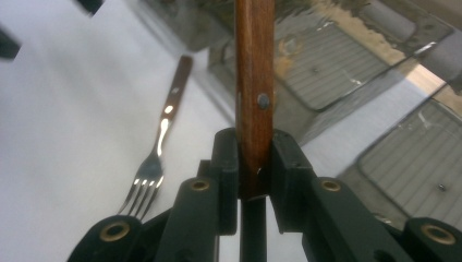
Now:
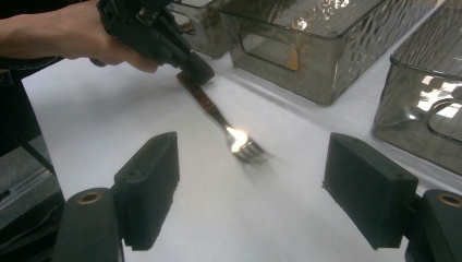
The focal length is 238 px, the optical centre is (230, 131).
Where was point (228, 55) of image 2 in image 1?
[206, 51]
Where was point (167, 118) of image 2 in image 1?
[118, 109]
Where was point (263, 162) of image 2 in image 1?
hidden
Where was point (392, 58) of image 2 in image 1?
[355, 161]
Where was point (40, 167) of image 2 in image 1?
out of view
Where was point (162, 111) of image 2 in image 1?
[115, 99]
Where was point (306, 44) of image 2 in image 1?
[287, 100]
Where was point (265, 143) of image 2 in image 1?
hidden
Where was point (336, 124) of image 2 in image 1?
hidden
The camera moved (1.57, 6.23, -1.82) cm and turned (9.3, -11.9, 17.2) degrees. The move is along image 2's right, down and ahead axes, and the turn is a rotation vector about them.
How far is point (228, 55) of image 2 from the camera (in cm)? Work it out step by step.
Match in image 1: (206, 51)
Lens distortion: small
With the camera's turn undone = (206, 51) rotated by (-9.3, 11.9, -17.2) degrees = (239, 95)
Shift in y = 95 − 55 = 40 px
Pixels from centre = 95 − 131 = -36 px
Depth = (focal length × move down − pixels from centre × move ahead) ÷ shift = (238 × 6.23 − (-36) × (-1.82)) ÷ 40 = (1482.74 − 65.52) ÷ 40 = 1417.22 ÷ 40 = 35.4 cm
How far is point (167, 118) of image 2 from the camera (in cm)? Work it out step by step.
Match in image 1: (118, 109)
Lens distortion: small
With the camera's turn undone = (118, 109) rotated by (-9.3, 11.9, -17.2) degrees = (177, 172)
Shift in y = 172 − 118 = 54 px
Pixels from centre = 172 − 131 = 41 px
Depth = (focal length × move down − pixels from centre × move ahead) ÷ shift = (238 × 6.23 − 41 × (-1.82)) ÷ 54 = (1482.74 − (-74.62)) ÷ 54 = 1557.36 ÷ 54 = 28.8 cm
